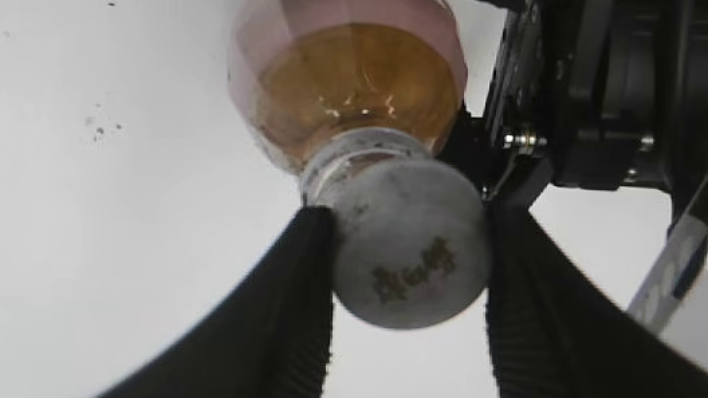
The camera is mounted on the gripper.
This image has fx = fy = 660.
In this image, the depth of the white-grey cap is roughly 11 centimetres.
